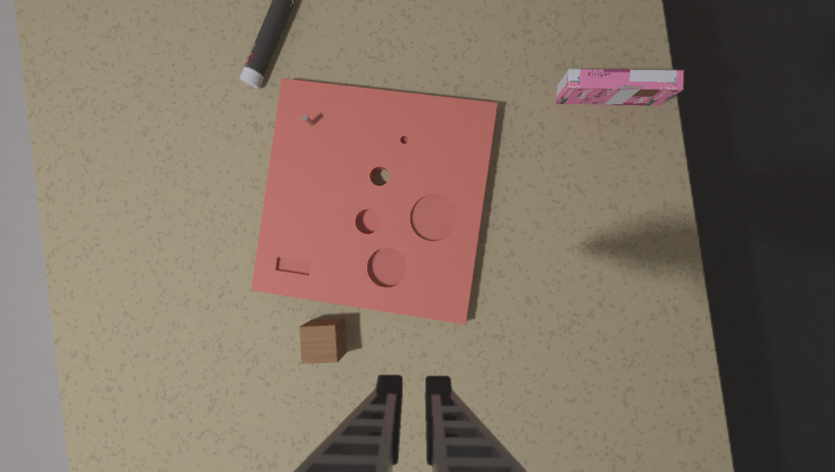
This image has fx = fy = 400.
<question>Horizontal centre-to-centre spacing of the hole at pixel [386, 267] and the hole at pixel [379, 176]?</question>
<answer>Around 3.0 inches</answer>
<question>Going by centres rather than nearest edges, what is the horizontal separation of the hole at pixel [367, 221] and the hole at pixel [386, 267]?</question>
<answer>Around 1.6 inches</answer>
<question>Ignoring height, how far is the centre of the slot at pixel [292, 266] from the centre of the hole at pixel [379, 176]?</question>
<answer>Around 4.1 inches</answer>
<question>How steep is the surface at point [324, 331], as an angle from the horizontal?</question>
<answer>Around 1°</answer>
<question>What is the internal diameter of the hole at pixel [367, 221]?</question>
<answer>Around 0.8 inches</answer>
